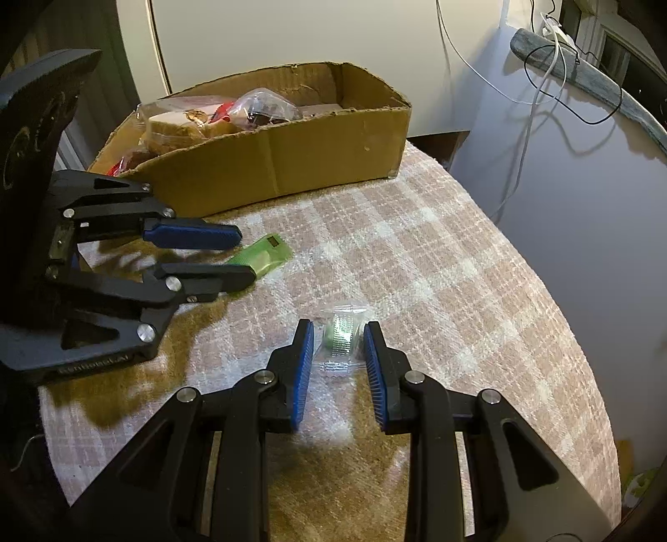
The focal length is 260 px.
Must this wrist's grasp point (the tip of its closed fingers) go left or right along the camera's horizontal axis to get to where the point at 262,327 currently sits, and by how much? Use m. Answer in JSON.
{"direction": "left", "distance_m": 0.040}

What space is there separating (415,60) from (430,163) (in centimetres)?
29.4

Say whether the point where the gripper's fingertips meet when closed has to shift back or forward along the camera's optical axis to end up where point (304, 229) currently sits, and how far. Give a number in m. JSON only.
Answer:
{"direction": "forward", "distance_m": 0.038}

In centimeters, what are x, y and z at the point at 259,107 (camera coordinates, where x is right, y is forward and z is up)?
(-5.2, 14.9, 10.8)

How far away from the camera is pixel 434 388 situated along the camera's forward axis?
69 mm

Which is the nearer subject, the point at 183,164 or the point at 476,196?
the point at 183,164

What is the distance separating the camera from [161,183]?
13.0cm

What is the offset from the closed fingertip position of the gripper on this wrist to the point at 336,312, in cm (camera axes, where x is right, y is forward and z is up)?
(-0.1, 0.6, 1.1)

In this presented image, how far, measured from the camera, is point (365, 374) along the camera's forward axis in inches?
4.63

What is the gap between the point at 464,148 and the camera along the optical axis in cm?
57.5

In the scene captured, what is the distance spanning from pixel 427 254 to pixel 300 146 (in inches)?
4.14

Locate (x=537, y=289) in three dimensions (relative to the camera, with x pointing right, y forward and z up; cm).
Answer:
(14.6, 14.2, -1.9)

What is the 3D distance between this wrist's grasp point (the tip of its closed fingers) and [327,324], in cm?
0.8

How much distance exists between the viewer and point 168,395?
0.104 meters

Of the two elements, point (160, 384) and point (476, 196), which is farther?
point (476, 196)

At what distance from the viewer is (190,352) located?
0.120 m

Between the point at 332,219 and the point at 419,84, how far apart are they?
0.401m

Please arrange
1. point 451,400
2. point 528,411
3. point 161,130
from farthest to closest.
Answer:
1. point 161,130
2. point 528,411
3. point 451,400

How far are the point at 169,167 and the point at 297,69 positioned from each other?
0.677 ft

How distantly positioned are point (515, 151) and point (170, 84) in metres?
0.653

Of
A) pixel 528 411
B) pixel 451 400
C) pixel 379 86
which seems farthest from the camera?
pixel 379 86

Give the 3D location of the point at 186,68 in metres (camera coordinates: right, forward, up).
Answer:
(-0.186, 0.210, 0.244)

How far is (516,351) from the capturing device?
119mm

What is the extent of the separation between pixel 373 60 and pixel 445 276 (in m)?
0.369

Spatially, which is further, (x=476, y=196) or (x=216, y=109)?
(x=476, y=196)

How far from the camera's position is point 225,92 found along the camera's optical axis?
22.4 centimetres

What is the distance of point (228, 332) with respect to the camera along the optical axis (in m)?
0.128
